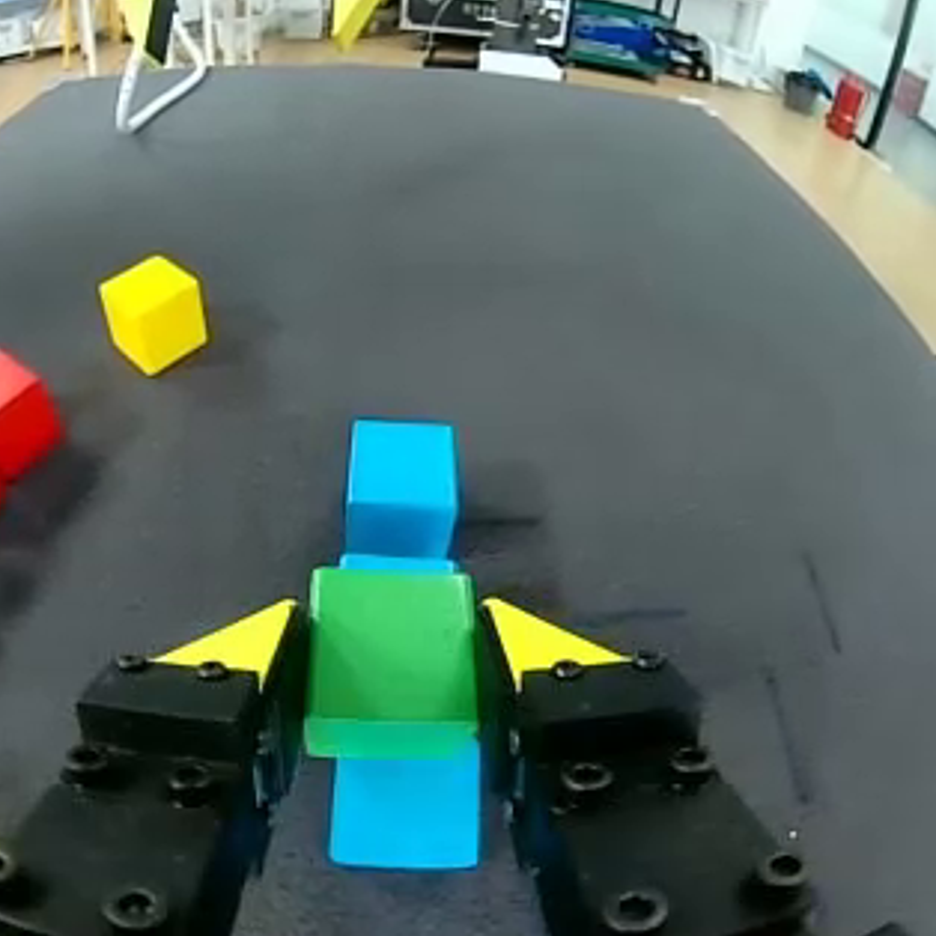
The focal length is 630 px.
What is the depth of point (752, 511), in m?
0.204
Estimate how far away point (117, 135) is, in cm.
41.2
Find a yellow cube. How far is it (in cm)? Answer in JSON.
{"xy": [159, 326], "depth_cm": 22.7}
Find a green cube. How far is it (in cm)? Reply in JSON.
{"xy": [389, 684], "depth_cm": 9.8}
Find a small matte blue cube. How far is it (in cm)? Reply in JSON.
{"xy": [403, 463], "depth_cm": 17.5}
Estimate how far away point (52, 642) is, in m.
0.152
